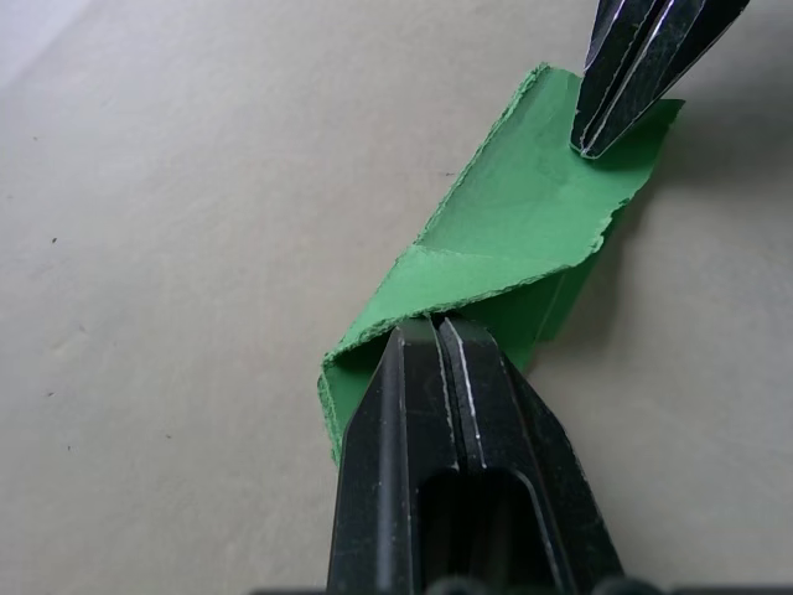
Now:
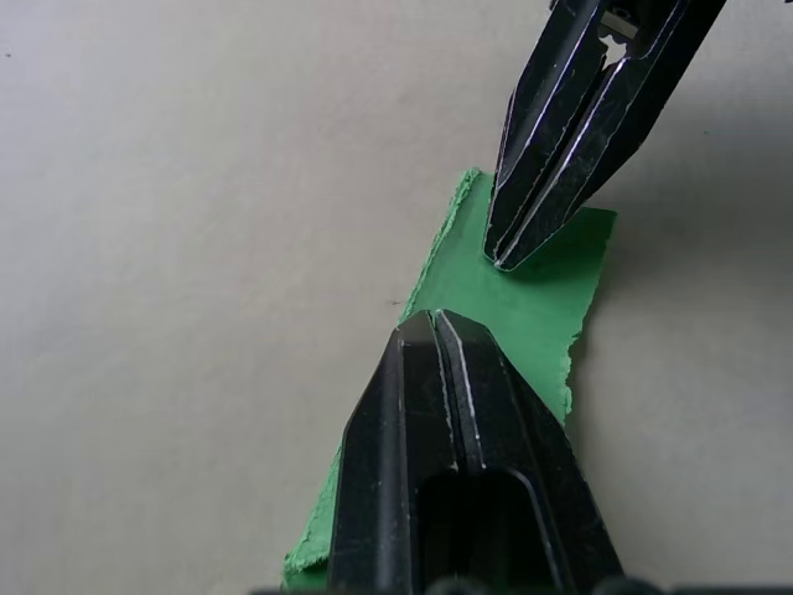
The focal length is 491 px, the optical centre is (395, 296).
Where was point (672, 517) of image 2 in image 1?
[705, 380]
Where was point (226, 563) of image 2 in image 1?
[272, 358]
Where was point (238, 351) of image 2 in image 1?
[303, 203]
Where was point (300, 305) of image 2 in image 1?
[361, 172]
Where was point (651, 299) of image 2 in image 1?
[714, 187]
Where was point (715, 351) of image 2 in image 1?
[783, 239]
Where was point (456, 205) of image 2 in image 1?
[520, 94]
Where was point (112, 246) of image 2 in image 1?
[210, 119]
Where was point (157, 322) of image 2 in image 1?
[240, 178]
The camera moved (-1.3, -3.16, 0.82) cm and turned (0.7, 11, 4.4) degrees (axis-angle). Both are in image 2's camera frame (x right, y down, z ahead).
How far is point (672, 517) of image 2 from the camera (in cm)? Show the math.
Match in image 1: (705, 380)
Lens distortion: small
Corrected for the turn = (705, 380) rotated by (-0.7, -11, -4.4) degrees = (592, 360)
Parallax in y = 360 - 517 = -157 px
Pixels from centre = 360 - 296 = 64 px
Depth = (focal length * move down - pixels from centre * move ahead) / parallax = (491 * (-3.16) - 64 * 0.82) / (-157) = (-1551.56 - 52.48) / (-157) = -1604.04 / (-157) = 10.2 cm
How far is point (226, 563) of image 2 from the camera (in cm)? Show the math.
Match in image 1: (272, 358)
Lens distortion: small
Corrected for the turn = (272, 358) rotated by (-0.7, -11, -4.4) degrees = (171, 382)
Parallax in y = 382 - 563 = -181 px
Pixels from centre = 382 - 296 = 86 px
Depth = (focal length * move down - pixels from centre * move ahead) / parallax = (491 * (-3.16) - 86 * 0.82) / (-181) = (-1551.56 - 70.52) / (-181) = -1622.08 / (-181) = 9.0 cm
